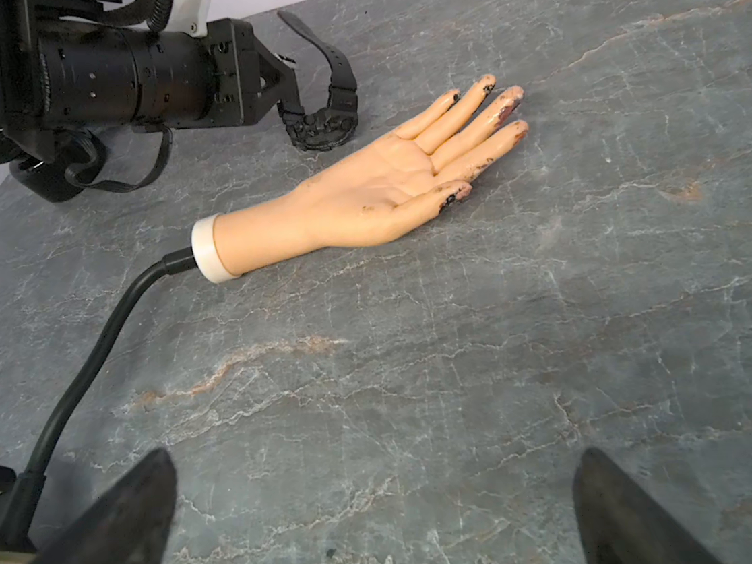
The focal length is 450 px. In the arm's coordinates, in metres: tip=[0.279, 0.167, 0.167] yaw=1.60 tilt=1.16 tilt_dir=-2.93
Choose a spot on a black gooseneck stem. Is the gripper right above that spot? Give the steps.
Black gooseneck stem: pixel (83, 375)
Where the gripper would land: (503, 546)
Error right in the picture ≈ -0.272 m
Error up in the picture ≈ 0.096 m
Picture right, in the arm's axes = (cos(yaw), sin(yaw)) = (cos(1.60), sin(1.60)) = (-0.029, 1.000)
Picture up, in the arm's axes = (-sin(yaw), cos(yaw)) = (-1.000, -0.029)
Move = error right · picture right + error up · picture up = -0.272 · (-0.029, 1.000) + 0.096 · (-1.000, -0.029) = (-0.088, -0.275) m
Target = tip + move = (0.279, 0.167) + (-0.088, -0.275) = (0.191, -0.108) m
Distance to move = √((-0.088)² + (-0.275)²) = 0.289 m
Lined up (within 0.02 m)? 0.289 ≥ 0.02, so no
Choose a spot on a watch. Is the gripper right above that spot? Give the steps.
Watch: pixel (329, 127)
Where the gripper would land: (503, 546)
Error right in the picture ≈ -0.095 m
Error up in the picture ≈ 0.279 m
Picture right, in the arm's axes = (cos(yaw), sin(yaw)) = (cos(1.60), sin(1.60)) = (-0.029, 1.000)
Picture up, in the arm's axes = (-sin(yaw), cos(yaw)) = (-1.000, -0.029)
Move = error right · picture right + error up · picture up = -0.095 · (-0.029, 1.000) + 0.279 · (-1.000, -0.029) = (-0.276, -0.103) m
Target = tip + move = (0.279, 0.167) + (-0.276, -0.103) = (0.003, 0.064) m
Distance to move = √((-0.276)² + (-0.103)²) = 0.295 m
Lined up (within 0.02 m)? 0.295 ≥ 0.02, so no
